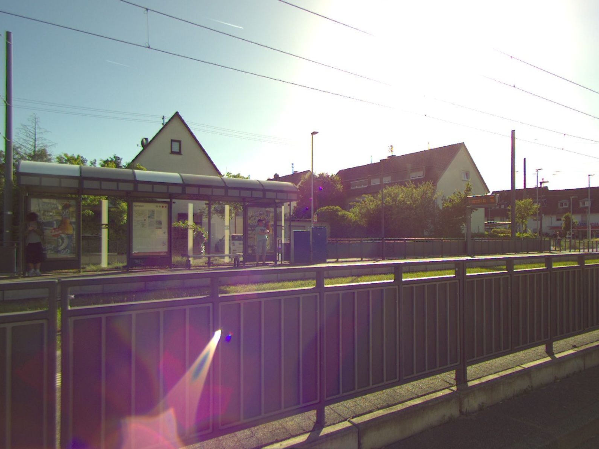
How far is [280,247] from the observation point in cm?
1440

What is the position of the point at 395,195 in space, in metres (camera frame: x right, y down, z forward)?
(8.41, -2.42, 32.34)

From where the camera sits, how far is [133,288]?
8.62 m

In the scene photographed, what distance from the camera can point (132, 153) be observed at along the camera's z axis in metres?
25.2

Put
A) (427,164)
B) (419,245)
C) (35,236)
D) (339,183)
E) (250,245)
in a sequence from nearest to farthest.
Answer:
(35,236)
(250,245)
(419,245)
(427,164)
(339,183)

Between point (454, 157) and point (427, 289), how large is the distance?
39.7m

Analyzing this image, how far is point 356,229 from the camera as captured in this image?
3529cm

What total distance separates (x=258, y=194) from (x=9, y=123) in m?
14.0

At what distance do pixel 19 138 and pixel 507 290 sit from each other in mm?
32044

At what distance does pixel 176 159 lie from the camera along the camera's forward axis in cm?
2702

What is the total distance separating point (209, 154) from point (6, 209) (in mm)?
13626

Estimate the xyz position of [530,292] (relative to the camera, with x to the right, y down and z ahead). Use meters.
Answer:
(2.30, 0.65, 3.71)

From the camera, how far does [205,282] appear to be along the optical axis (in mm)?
10474

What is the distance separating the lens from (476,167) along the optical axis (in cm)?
4683

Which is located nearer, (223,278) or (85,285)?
(85,285)

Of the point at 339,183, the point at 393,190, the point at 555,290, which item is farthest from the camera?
the point at 339,183

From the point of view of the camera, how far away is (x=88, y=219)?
19.6 m

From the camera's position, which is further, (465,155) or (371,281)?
(465,155)

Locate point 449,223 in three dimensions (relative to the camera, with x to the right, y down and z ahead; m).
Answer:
(14.28, -0.10, 35.43)

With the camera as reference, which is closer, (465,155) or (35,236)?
(35,236)

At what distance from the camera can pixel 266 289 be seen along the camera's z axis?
8.72 meters

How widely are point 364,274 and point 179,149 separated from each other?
2016 centimetres

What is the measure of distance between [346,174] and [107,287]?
1999 inches
